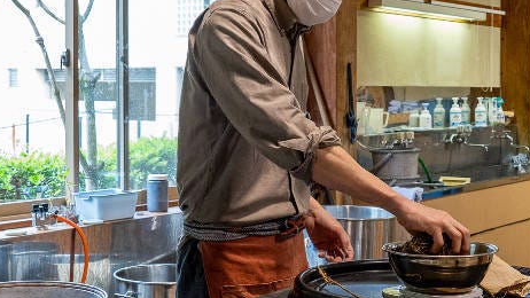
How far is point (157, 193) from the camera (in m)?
4.438
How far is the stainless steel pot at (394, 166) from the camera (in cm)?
591.0
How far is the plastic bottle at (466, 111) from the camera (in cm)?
716.8
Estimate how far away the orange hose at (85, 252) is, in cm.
384.2
